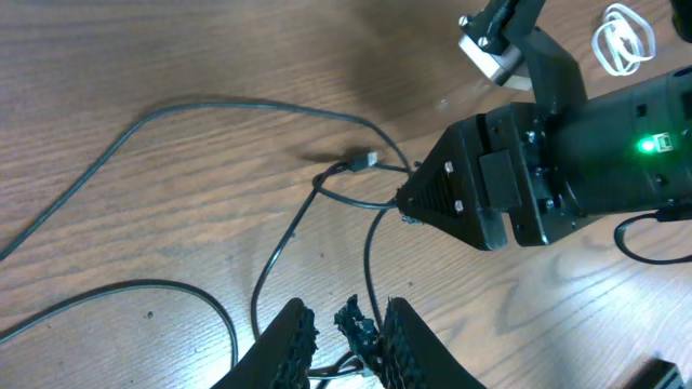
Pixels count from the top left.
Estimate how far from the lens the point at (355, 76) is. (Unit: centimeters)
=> 36.0 centimetres
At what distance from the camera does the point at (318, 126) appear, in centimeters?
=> 33.9 centimetres
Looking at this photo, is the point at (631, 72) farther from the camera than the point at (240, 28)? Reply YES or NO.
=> YES
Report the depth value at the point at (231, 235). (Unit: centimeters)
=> 30.0 centimetres
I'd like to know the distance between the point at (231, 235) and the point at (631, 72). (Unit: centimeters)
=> 62.1 centimetres
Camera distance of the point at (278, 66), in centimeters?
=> 33.2 centimetres
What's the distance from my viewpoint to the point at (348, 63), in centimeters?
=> 35.9 centimetres
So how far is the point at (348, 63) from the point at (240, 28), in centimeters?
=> 10.8 centimetres
